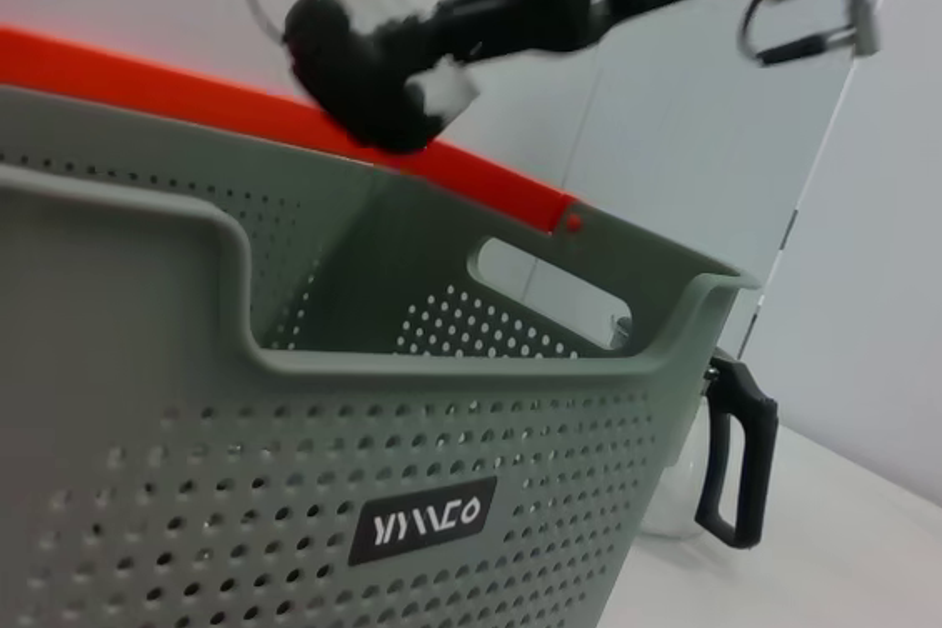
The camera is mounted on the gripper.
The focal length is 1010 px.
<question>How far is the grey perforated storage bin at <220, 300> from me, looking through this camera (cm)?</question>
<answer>It's about 23.9 centimetres away.</answer>
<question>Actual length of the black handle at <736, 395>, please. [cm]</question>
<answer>10.9 centimetres or so.</answer>
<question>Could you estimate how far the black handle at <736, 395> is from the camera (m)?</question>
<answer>I'd say 0.607 metres.</answer>
